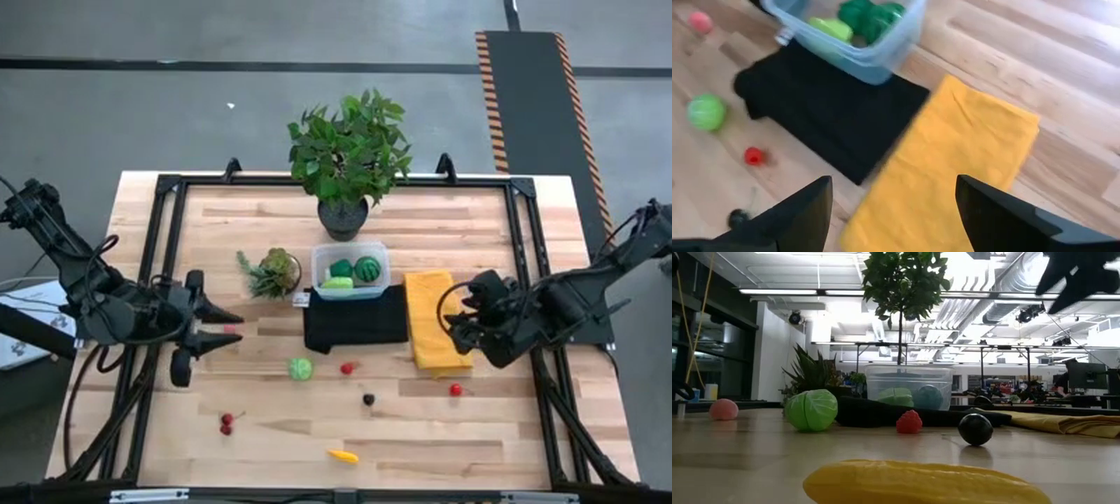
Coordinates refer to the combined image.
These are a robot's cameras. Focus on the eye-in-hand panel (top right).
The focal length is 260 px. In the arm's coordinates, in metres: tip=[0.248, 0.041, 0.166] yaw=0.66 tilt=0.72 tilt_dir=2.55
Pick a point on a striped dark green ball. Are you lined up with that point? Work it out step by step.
Striped dark green ball: pixel (867, 16)
Spot straight below the gripper: (927, 209)
Offset right in the picture: about -0.051 m
Offset up in the picture: about 0.220 m
Picture right, in the arm's axes = (cos(yaw), sin(yaw)) = (cos(0.66), sin(0.66)) = (0.790, 0.613)
Picture up, in the arm's axes = (-sin(yaw), cos(yaw)) = (-0.613, 0.790)
Move = offset right * picture right + offset up * picture up = -0.051 * (0.790, 0.613) + 0.220 * (-0.613, 0.790) = (-0.175, 0.143) m
New position = tip + move = (0.248, 0.041) + (-0.175, 0.143) = (0.073, 0.184) m
Length of the move = sqrt((-0.175)^2 + 0.143^2) = 0.226 m
Lined up (within 0.02 m)? 0.226 >= 0.02, so no
